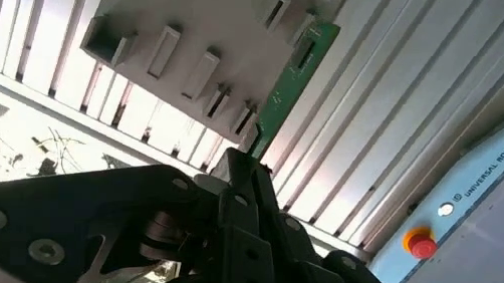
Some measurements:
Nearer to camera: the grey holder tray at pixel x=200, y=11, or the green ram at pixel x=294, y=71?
The green ram.

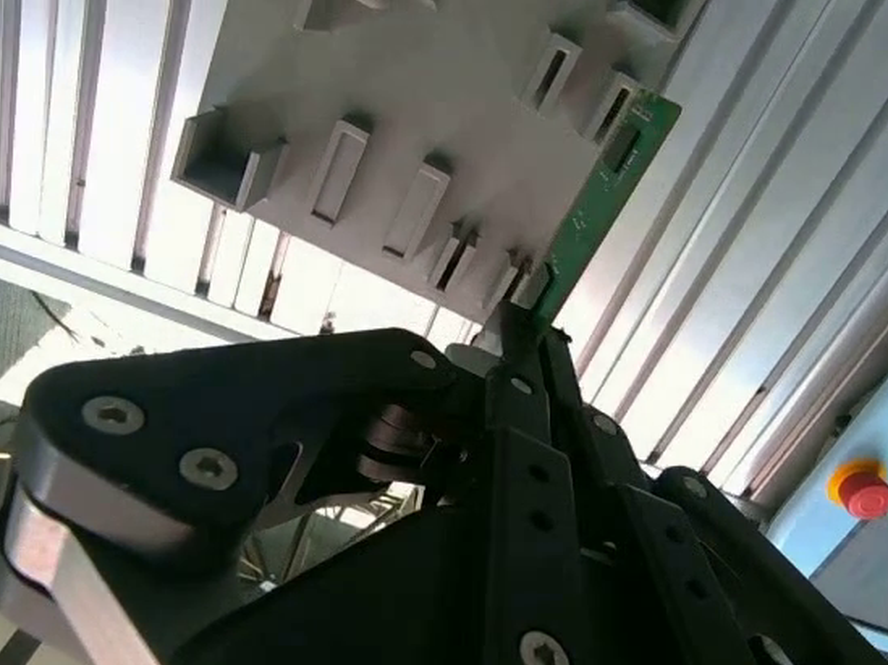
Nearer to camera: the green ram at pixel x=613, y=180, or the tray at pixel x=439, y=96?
The green ram.

